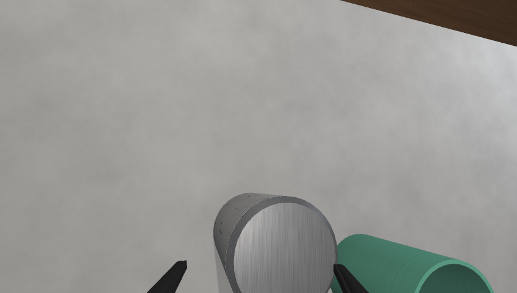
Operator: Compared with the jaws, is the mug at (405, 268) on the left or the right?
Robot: right
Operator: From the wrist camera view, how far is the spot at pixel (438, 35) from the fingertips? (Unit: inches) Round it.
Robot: 16 inches
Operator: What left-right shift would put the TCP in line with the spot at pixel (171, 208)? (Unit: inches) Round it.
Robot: left 3 inches
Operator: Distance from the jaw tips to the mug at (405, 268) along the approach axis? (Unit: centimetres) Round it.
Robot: 4 centimetres
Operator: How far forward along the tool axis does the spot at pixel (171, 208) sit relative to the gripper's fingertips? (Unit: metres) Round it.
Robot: 0.10 metres
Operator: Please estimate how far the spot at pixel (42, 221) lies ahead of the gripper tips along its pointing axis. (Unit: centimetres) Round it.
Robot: 7 centimetres
